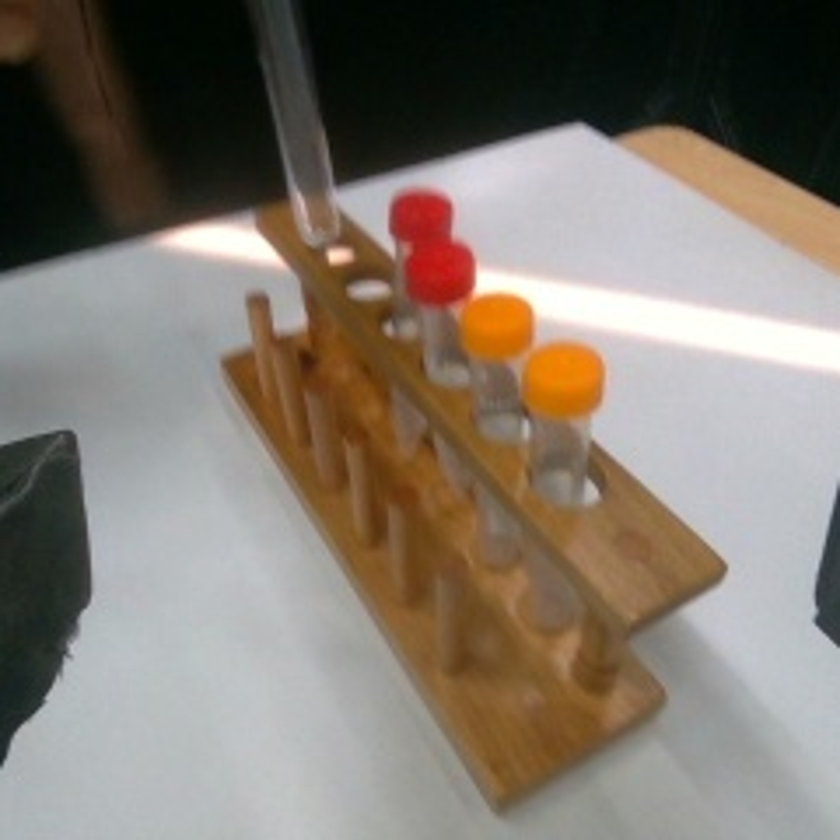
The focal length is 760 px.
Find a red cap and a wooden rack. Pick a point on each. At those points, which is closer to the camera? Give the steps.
Red cap: pixel (439, 264), depth ≈ 22.1 cm
Wooden rack: pixel (530, 691), depth ≈ 24.9 cm
Compare the depths: 22.1 < 24.9
Closer: red cap
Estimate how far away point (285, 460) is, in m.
0.33
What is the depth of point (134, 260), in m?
0.48
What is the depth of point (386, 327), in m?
0.29
